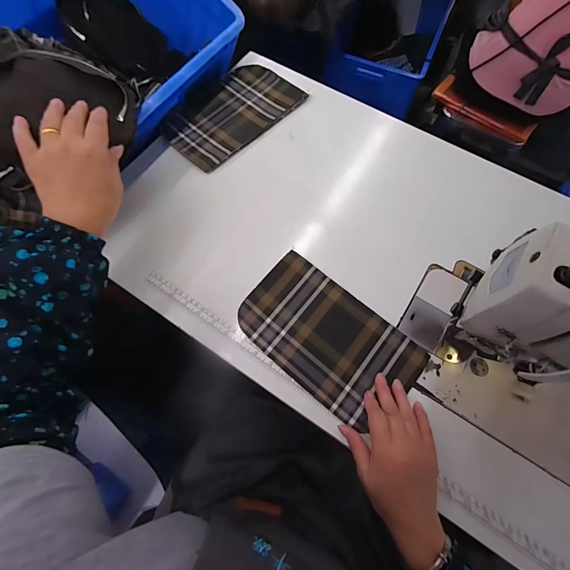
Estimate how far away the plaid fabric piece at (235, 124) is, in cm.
56.6
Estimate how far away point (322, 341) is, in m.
0.419
